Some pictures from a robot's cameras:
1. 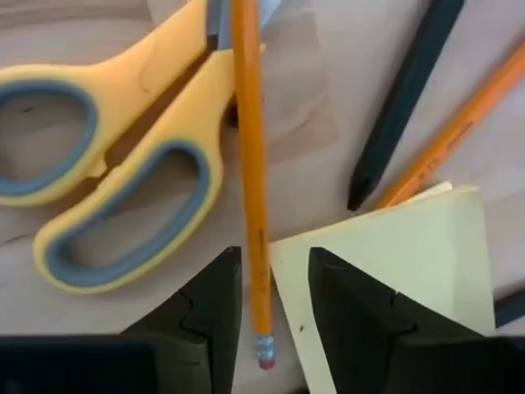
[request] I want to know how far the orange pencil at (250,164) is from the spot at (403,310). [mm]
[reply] 65 millimetres
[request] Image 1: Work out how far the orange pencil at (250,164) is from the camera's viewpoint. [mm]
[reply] 115 millimetres
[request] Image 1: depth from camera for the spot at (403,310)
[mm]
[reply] 68 millimetres
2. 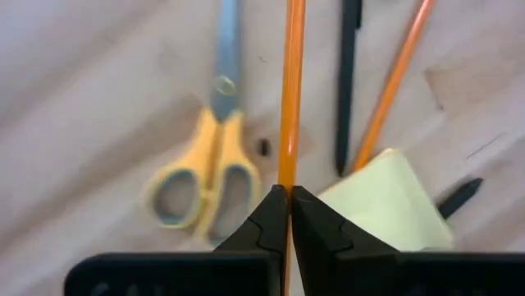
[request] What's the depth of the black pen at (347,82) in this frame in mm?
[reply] 187 millimetres
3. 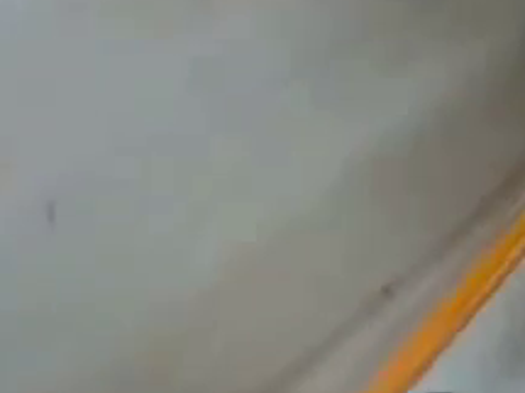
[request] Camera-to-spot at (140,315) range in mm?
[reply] 188 millimetres
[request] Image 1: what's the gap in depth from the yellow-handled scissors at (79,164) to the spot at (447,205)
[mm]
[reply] 41 millimetres
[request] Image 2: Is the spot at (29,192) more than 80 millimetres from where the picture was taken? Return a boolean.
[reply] True
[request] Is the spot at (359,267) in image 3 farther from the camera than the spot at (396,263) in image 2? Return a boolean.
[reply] True
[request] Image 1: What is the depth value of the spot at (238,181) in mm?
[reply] 128 millimetres
